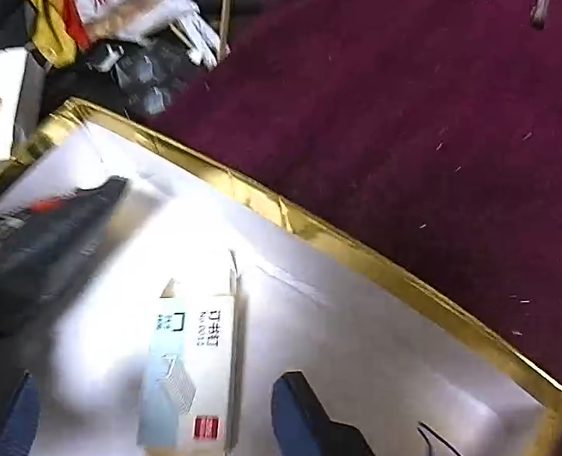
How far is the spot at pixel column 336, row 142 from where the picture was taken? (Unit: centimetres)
22.5 cm.
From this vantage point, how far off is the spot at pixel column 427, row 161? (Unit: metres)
0.215 m.
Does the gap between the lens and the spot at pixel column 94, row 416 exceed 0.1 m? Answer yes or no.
Yes.
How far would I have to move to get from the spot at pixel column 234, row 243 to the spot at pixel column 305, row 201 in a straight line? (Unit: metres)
0.047 m.
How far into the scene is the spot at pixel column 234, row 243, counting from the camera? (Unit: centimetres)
17.9 cm.
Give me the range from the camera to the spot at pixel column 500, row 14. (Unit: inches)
10.7 in.
